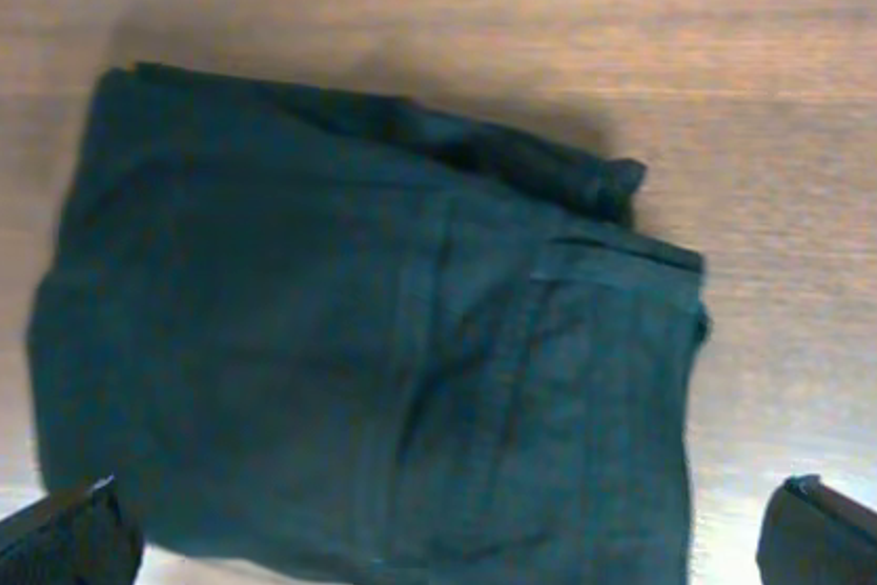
To pick up the black cloth at 366,329, how wide is it across? (Unit: cm)
Answer:
Approx. 20.9 cm
What's the distance to the black cloth at 366,329 from the camera position? (Unit: cm)
Answer:
Approx. 27.4 cm
